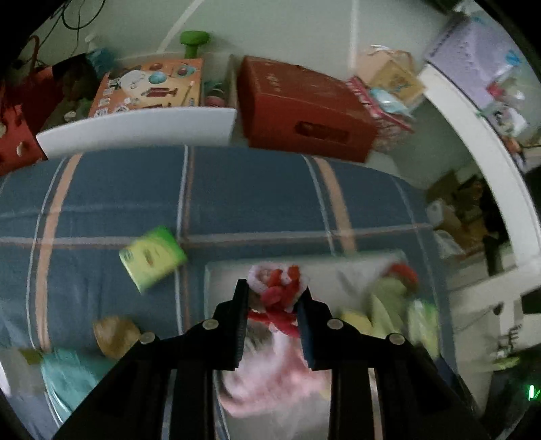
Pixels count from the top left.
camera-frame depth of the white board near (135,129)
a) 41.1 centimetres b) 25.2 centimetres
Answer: b)
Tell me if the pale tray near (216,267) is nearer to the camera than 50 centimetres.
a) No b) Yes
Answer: b)
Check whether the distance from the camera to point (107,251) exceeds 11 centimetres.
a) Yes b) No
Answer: a)
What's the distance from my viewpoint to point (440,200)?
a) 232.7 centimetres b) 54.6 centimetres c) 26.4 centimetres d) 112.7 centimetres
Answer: b)
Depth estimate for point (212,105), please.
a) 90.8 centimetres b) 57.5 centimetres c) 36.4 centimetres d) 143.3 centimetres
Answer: c)
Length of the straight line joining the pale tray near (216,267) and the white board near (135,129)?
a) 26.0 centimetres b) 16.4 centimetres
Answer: a)
